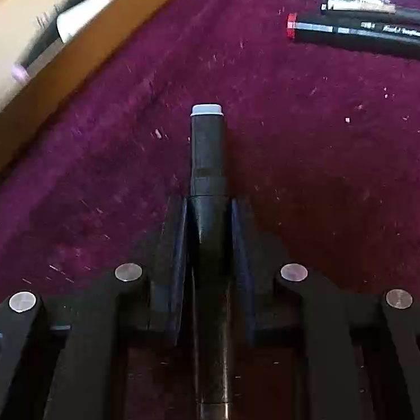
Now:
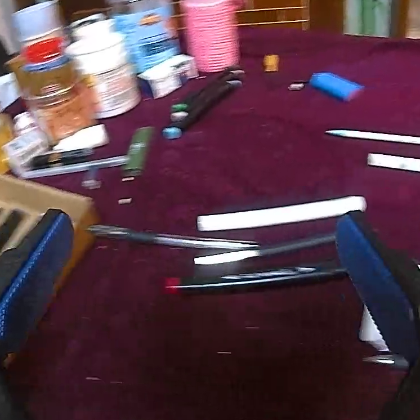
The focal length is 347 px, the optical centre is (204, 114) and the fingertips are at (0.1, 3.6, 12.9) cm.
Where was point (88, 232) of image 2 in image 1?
out of view
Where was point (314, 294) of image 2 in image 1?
out of view
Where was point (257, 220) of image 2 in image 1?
out of view
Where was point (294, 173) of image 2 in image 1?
out of view
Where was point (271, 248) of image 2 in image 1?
[406, 10]
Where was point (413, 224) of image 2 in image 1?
out of view
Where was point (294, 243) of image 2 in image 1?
out of view
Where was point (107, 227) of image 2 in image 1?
out of view
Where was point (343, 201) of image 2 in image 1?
out of view
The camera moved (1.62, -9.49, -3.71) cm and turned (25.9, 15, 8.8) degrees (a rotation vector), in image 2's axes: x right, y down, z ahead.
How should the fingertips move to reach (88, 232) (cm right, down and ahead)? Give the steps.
Same point in image 1: out of view, so can't triangulate
Depth by eye ≈ 28.9 cm
Right of the camera ≈ -10.4 cm
Down from the camera ≈ 10.6 cm
From the fingertips = (right, down, depth) − fingertips = (-10.4, 10.6, 28.9) − (0.1, 3.6, 12.9) = (-10.5, 7.0, 16.0) cm
Between the fingers? no
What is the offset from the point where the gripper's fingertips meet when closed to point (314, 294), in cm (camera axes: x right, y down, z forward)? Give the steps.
Same point in image 1: out of view, so can't triangulate
Depth by eye ≈ 22.5 cm
Right of the camera ≈ 8.3 cm
Down from the camera ≈ 13.5 cm
From the fingertips = (right, down, depth) − fingertips = (8.3, 13.5, 22.5) − (0.1, 3.6, 12.9) = (8.2, 9.9, 9.6) cm
Between the fingers? no
